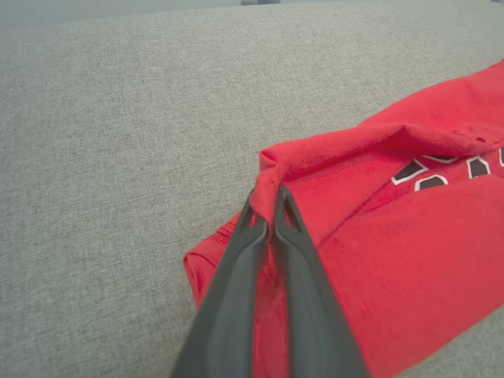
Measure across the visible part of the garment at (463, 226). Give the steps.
Physical span ≈ 15.6 cm
Edge pixels: (412, 94), (495, 308)
Apparent span = sqrt((495 - 412)^2 + (308 - 94)^2) = 230 px
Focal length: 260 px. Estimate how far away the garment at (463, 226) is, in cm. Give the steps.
Distance from the camera = focal length * physical span / apparent span = 260 * 15.6 / 230 = 17.6 cm
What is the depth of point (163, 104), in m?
0.183
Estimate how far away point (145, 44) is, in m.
0.217
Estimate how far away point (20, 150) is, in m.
0.152
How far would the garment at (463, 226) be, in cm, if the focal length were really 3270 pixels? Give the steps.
Distance from the camera = focal length * physical span / apparent span = 3270 * 15.6 / 230 = 221.8 cm
